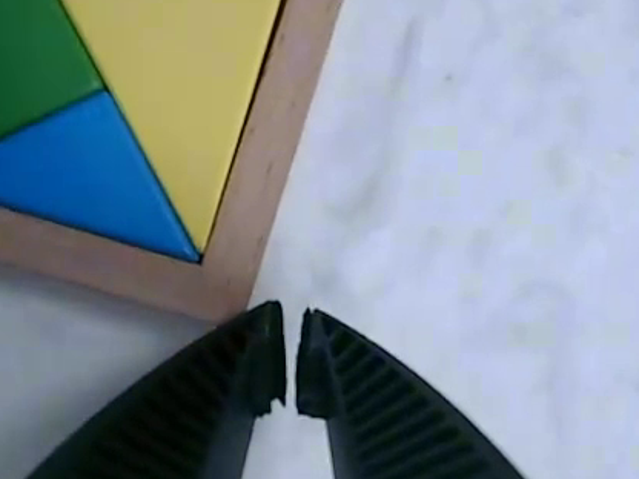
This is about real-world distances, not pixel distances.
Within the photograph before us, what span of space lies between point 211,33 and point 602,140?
0.275ft

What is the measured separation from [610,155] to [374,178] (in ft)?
0.169

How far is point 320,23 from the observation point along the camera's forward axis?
0.135 m

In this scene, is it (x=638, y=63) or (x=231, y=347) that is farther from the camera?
(x=638, y=63)

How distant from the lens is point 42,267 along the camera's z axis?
0.123 metres

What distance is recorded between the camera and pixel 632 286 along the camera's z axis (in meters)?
0.146

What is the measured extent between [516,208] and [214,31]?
70mm

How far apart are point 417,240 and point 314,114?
3.3 cm

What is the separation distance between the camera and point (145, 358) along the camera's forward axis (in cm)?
12.8

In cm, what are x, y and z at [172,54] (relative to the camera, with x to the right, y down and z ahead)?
(-2.7, -3.4, 12.9)

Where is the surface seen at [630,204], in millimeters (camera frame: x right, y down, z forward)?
(66, -7, 147)

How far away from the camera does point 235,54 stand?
0.132m

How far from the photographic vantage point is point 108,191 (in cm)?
12.5

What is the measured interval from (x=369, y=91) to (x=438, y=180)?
0.075ft

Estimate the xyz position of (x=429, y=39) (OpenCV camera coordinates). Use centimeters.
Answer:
(2.3, -4.1, 14.3)

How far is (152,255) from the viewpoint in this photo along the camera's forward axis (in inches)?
4.95

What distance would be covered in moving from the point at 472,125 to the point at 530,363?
5.0 centimetres

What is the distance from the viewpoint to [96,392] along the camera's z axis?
0.414 ft

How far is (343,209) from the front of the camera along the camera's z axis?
13.8cm

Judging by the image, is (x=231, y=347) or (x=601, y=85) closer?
(x=231, y=347)
